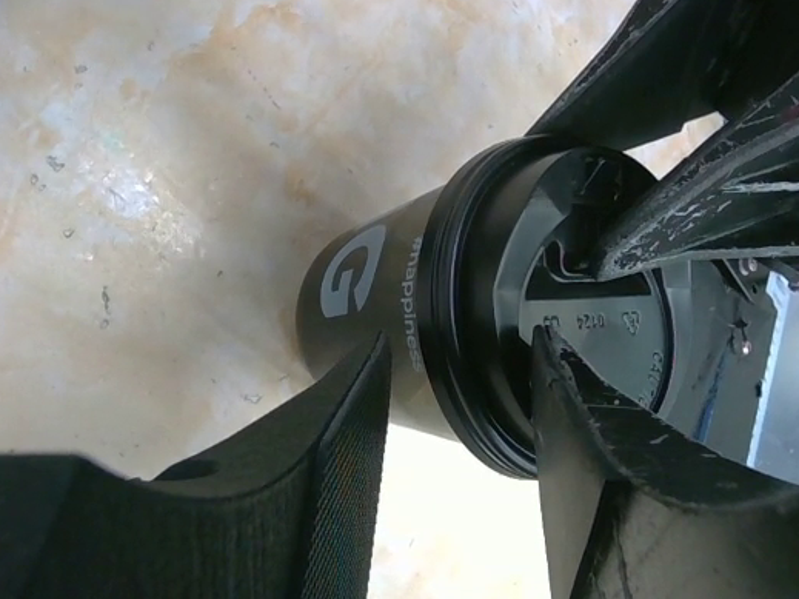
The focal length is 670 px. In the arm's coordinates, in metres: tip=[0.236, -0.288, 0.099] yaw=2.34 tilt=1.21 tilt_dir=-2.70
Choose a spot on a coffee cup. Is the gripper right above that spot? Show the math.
Coffee cup: at (388, 288)
Spot straight below the gripper: (458, 343)
Offset right in the picture ≈ -0.007 m
Offset up in the picture ≈ 0.014 m
Picture right, in the arm's axes = (cos(yaw), sin(yaw)) = (cos(2.34), sin(2.34)) = (-0.696, 0.718)
Picture up, in the arm's axes = (-sin(yaw), cos(yaw)) = (-0.718, -0.696)
Move = offset right × picture right + offset up × picture up = -0.007 × (-0.696, 0.718) + 0.014 × (-0.718, -0.696) = (-0.005, -0.015) m
Goal = tip + move = (0.236, -0.288) + (-0.005, -0.015) = (0.231, -0.303) m
Length of the move = √((-0.005)² + (-0.015)²) = 0.016 m
Lined up (within 0.02 m)? 0.016 < 0.02, so yes
